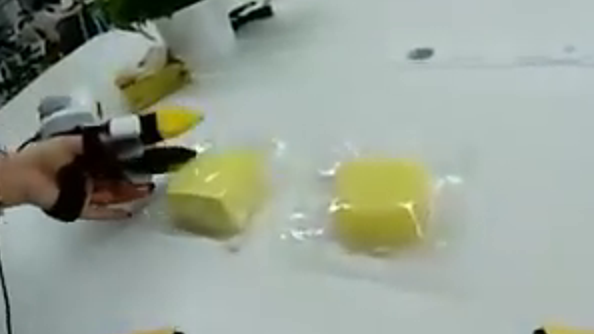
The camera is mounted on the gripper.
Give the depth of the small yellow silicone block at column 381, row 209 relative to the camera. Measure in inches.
12.2
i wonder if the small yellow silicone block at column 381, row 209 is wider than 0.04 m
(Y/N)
Y
